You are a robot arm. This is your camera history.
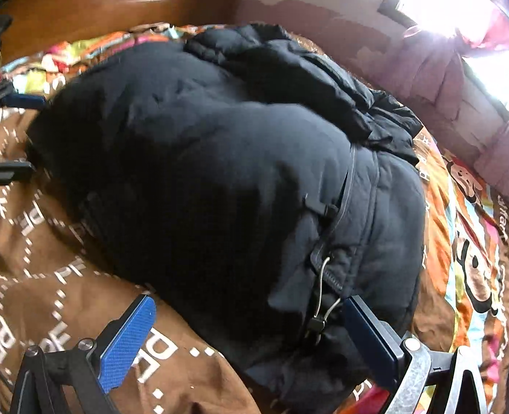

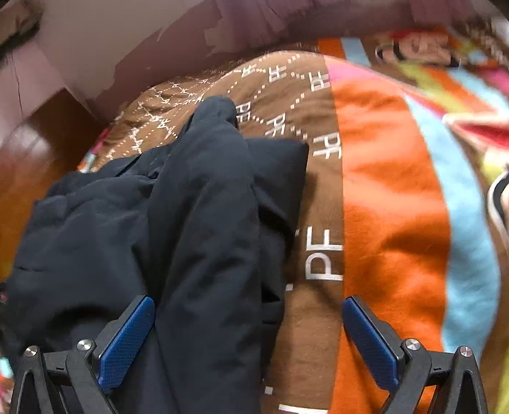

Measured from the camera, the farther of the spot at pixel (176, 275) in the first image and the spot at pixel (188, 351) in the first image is the spot at pixel (176, 275) in the first image.
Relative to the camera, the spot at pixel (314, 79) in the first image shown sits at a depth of 0.254 m.
